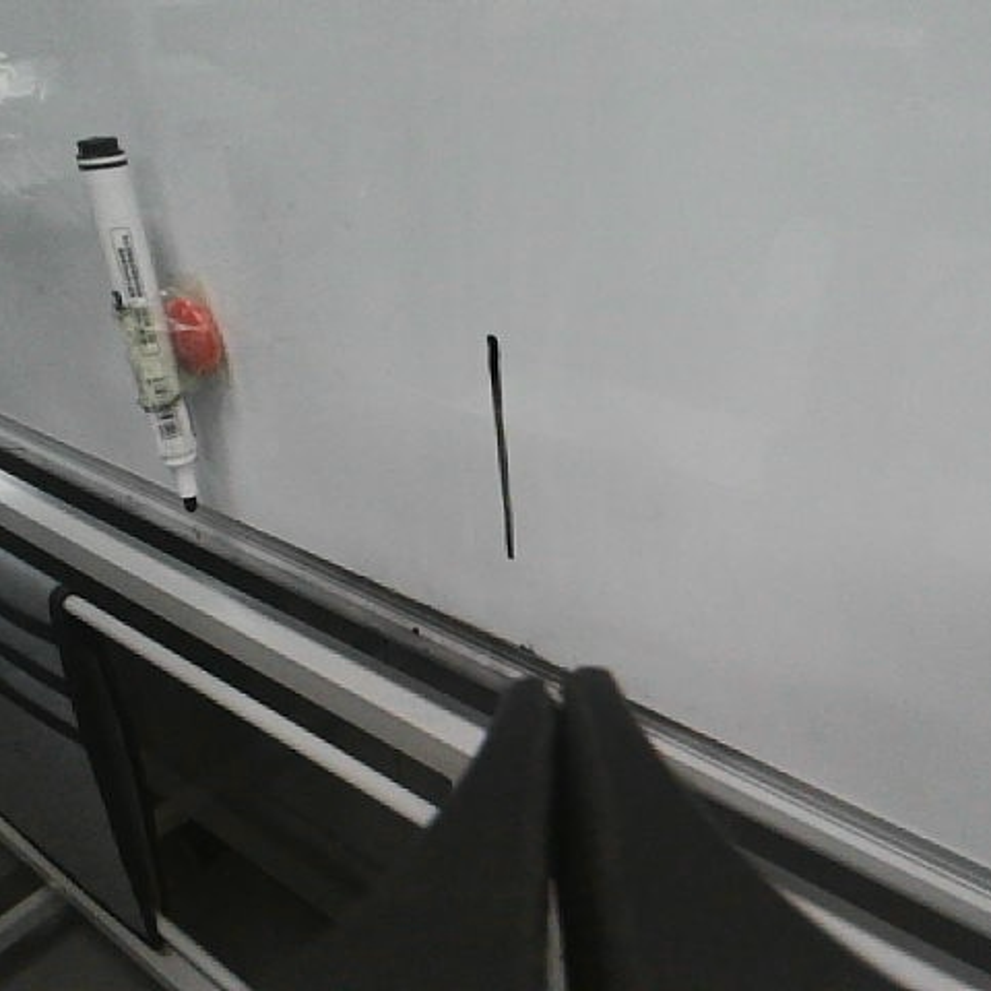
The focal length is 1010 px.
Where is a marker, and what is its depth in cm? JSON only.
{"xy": [102, 164], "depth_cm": 33.0}
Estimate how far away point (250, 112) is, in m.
0.308
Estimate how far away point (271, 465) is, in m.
0.378
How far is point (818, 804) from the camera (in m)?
0.280
